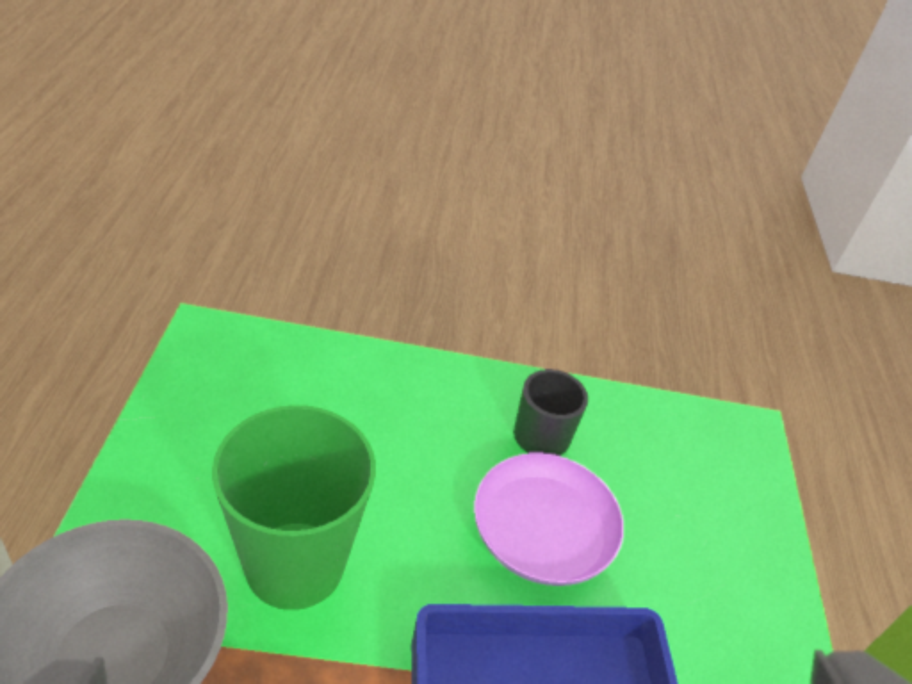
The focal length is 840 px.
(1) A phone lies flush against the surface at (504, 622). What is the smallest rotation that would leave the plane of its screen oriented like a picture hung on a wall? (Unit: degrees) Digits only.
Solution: 0
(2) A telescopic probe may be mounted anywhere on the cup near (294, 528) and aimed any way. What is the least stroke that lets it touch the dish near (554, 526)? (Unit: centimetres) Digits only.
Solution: 8.4
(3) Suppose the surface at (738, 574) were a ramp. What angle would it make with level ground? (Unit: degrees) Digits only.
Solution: 0
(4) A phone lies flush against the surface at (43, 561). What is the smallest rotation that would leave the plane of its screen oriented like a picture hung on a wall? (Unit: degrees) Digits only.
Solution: 30
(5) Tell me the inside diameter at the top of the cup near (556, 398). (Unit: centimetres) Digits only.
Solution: 4.1
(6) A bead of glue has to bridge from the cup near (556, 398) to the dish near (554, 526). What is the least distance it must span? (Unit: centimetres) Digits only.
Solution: 1.1
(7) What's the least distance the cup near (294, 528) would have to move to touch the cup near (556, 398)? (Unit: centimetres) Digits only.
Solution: 14.9
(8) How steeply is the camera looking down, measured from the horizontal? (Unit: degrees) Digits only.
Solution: 44
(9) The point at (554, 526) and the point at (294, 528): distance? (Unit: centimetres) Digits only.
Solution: 17.6
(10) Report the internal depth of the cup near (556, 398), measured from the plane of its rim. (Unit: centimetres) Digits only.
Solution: 4.6
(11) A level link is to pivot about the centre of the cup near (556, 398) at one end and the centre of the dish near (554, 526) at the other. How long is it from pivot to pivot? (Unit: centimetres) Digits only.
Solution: 8.5
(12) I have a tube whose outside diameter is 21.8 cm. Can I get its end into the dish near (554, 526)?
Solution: no
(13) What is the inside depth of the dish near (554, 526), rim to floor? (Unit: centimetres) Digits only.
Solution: 1.5
